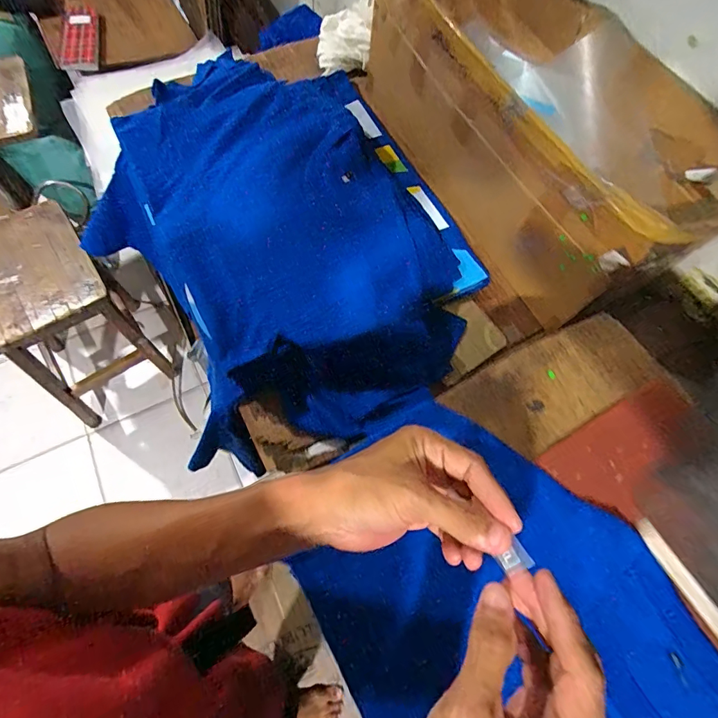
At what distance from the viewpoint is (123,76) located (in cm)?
132.2

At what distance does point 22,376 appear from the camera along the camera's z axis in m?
1.567

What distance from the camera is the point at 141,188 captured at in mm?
788

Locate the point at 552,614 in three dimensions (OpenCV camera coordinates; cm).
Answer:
(9.6, 12.6, 21.7)

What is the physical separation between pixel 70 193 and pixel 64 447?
1.027 m

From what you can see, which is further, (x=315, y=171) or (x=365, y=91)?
(x=365, y=91)

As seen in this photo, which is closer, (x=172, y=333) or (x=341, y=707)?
(x=341, y=707)

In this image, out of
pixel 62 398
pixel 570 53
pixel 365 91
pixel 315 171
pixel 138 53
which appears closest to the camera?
pixel 570 53

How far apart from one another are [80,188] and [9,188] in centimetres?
29.7

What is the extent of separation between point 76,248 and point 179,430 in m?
0.687

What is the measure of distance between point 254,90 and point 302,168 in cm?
15.1

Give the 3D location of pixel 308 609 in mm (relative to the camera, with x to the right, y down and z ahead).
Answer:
(-147, 721, 1237)

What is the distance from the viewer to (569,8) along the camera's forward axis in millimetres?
623

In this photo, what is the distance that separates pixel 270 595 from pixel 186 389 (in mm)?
718

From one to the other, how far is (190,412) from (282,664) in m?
0.813

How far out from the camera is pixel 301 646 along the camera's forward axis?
3.900 ft

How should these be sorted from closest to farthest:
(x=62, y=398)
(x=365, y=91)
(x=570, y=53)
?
(x=570, y=53) < (x=365, y=91) < (x=62, y=398)

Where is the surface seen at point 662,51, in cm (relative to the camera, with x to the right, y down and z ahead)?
(40.4, -41.1, 56.1)

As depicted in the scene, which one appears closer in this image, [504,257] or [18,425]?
[504,257]

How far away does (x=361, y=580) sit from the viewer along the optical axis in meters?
0.391

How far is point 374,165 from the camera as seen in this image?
0.760 metres

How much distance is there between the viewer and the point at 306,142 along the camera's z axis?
0.746m

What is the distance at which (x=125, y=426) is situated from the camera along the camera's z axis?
144.6 centimetres
